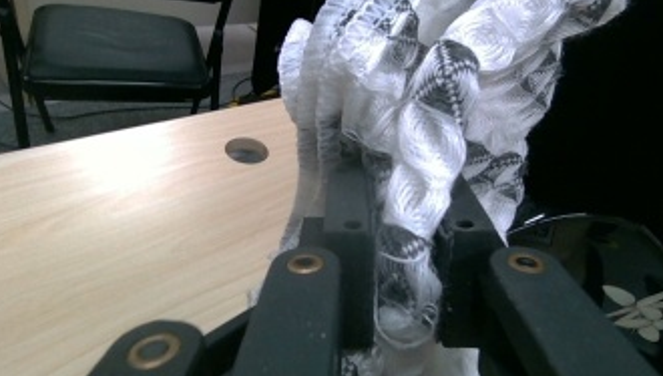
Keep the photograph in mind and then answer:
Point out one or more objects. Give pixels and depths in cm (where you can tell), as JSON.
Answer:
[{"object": "plate", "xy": [627, 266]}, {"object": "cloth", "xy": [447, 77], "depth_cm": 8.1}]

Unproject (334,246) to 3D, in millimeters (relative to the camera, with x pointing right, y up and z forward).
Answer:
(1, -10, 76)

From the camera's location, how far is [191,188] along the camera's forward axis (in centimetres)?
44.2

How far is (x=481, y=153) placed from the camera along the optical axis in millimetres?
96

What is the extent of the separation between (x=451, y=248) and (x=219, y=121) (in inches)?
19.50

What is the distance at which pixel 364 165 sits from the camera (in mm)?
97

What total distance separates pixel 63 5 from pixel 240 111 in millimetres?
914

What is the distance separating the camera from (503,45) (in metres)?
0.082

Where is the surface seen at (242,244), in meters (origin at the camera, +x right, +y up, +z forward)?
(-0.081, -0.051, 0.404)

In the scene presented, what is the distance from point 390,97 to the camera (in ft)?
0.288

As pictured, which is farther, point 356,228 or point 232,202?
point 232,202

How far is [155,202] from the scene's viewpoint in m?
0.417

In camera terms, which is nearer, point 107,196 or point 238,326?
point 238,326

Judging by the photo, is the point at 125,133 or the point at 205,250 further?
the point at 125,133

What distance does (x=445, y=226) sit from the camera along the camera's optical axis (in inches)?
3.18

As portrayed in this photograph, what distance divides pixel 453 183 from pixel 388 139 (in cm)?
1.6

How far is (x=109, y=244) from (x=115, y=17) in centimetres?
102.3

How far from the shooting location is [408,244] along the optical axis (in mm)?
81
